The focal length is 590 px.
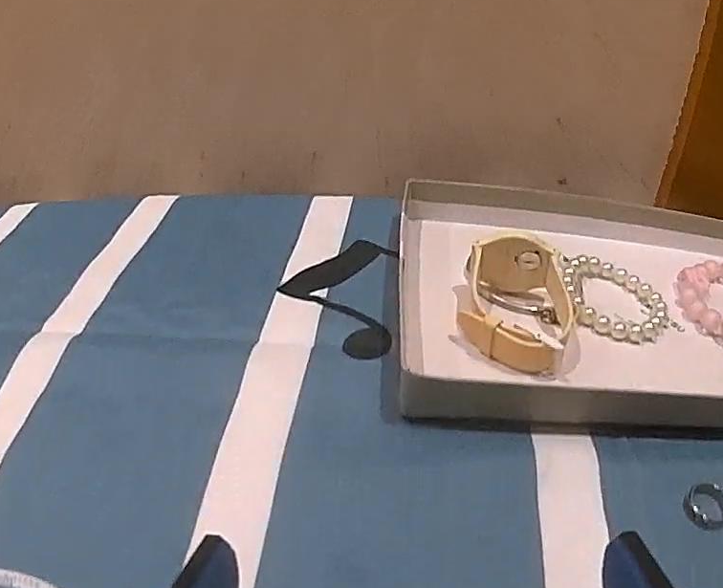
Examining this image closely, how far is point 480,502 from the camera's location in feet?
0.702

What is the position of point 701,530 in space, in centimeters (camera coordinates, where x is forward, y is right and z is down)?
(19.8, 14.0, 9.4)

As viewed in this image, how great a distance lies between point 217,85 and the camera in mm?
429

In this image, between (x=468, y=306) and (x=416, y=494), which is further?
(x=468, y=306)

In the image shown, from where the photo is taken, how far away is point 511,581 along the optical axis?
0.185 metres

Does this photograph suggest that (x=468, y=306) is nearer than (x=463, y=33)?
Yes

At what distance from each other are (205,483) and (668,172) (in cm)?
41.0

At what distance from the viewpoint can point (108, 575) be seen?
184 mm

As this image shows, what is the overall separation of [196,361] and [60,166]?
0.309m

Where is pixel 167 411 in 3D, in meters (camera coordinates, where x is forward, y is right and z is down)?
(0.252, -0.089, 0.050)

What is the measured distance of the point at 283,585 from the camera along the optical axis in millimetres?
184

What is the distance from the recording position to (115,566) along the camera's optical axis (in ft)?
0.614

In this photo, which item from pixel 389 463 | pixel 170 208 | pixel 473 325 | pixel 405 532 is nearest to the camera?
pixel 405 532

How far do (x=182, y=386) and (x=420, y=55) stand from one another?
0.286 metres

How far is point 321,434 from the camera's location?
9.55 inches

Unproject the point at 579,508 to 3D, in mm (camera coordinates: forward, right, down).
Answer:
(210, 86, 84)

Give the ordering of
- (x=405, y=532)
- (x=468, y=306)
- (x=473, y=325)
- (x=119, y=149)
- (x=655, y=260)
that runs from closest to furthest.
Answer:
(x=405, y=532), (x=473, y=325), (x=468, y=306), (x=655, y=260), (x=119, y=149)

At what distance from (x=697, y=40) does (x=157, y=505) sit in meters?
0.458

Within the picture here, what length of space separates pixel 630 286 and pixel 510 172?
15.5 cm

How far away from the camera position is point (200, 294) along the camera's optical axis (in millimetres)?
327

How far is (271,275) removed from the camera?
0.340 m

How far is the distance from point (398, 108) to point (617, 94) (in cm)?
16.6
